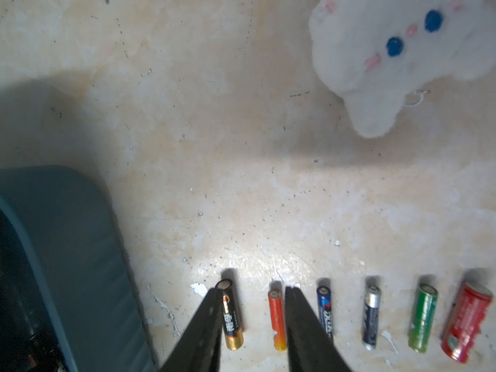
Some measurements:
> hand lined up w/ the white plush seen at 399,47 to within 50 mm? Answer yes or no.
no
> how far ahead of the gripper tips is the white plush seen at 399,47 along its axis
4.5 cm
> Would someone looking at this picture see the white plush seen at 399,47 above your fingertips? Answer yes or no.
yes
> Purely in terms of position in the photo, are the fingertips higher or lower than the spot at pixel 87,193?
lower
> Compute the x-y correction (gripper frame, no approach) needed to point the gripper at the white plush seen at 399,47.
right: 6.1 cm, then up: 9.2 cm
